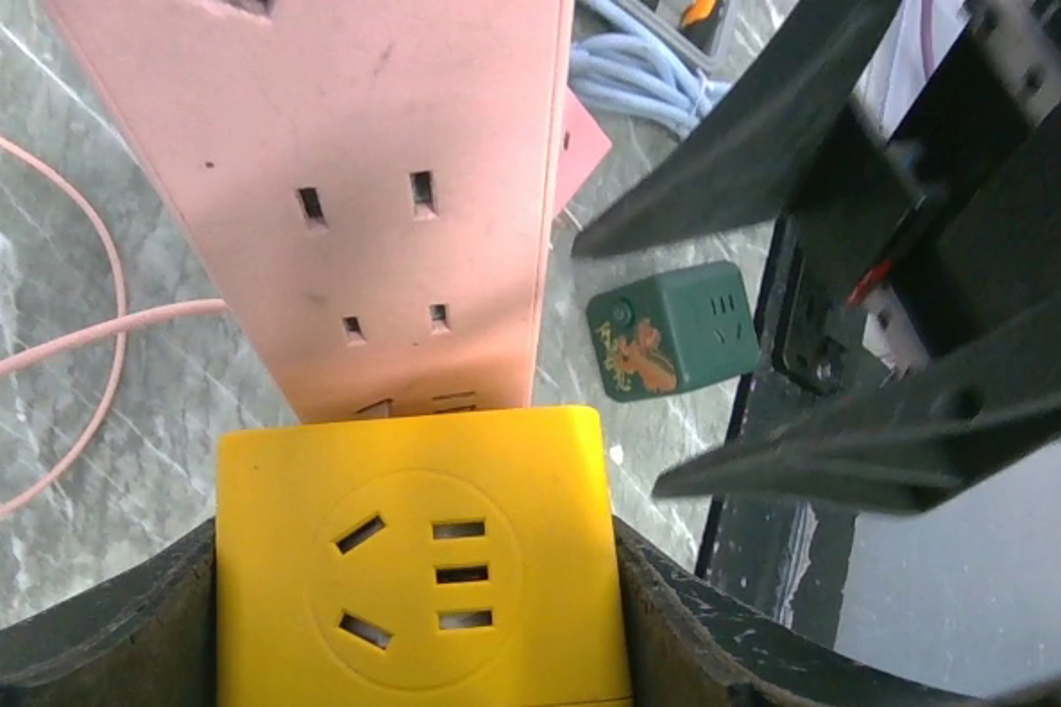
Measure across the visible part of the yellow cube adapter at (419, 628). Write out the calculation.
True span ≈ 5.7 cm
Endpoints: (219, 645), (620, 612)
Apparent span = √((620 - 219)² + (645 - 612)²) = 402 px
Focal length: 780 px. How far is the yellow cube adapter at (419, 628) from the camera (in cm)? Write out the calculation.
Distance = focal length × true span / apparent span = 780 × 5.7 / 402 = 11.1 cm
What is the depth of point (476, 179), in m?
0.08
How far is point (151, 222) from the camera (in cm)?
29.6
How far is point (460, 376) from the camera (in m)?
0.12
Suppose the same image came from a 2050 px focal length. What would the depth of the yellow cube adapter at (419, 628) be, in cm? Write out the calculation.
Distance = focal length × true span / apparent span = 2050 × 5.7 / 402 = 29.1 cm
